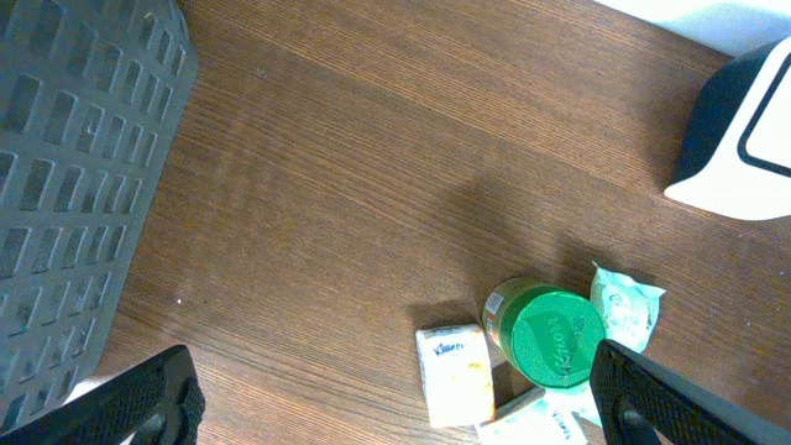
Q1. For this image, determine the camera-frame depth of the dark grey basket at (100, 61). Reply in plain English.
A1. Maybe 22.1 centimeters.

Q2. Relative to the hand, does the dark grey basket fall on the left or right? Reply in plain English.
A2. I'm going with left.

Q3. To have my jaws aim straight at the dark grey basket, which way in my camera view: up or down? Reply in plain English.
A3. Nudge it up.

